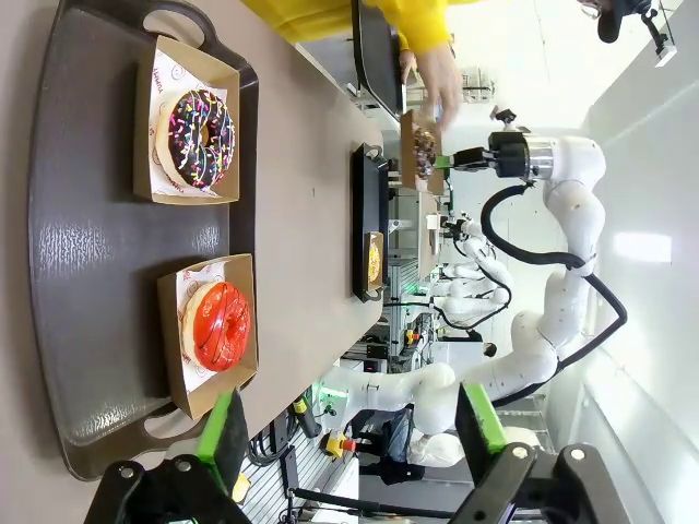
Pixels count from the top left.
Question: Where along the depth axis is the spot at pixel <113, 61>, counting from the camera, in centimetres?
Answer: 25.7

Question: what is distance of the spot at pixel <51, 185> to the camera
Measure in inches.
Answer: 8.7

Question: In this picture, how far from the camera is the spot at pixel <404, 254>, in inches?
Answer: 118.6

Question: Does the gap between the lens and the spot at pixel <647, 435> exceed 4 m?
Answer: no

